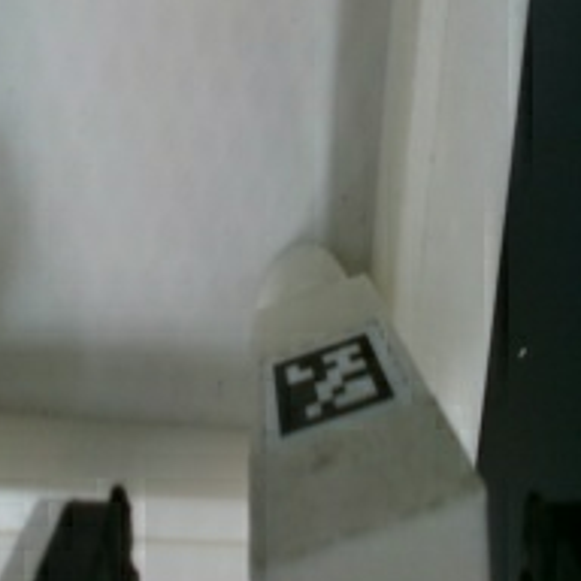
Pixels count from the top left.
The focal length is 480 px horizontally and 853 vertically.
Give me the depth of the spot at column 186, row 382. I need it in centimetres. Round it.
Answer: around 15 cm
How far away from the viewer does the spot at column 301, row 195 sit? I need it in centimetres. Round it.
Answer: around 15 cm
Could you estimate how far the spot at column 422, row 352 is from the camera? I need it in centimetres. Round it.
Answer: around 13 cm
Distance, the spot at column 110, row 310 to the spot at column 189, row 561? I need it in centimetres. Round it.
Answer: around 5 cm
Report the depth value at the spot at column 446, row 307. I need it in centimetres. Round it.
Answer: around 13 cm
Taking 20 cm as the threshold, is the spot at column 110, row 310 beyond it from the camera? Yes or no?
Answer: no
